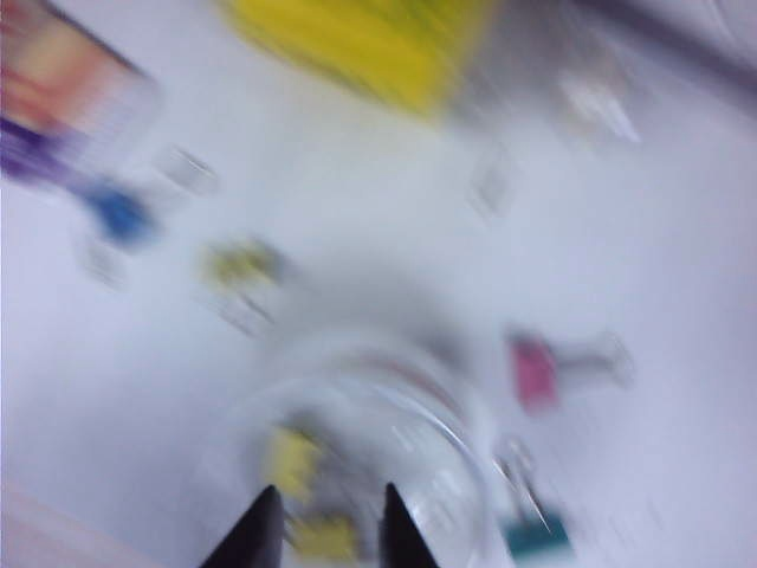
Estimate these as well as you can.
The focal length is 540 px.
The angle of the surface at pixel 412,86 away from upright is 4 deg.
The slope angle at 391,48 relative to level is 56 deg.
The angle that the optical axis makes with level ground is 86 deg.
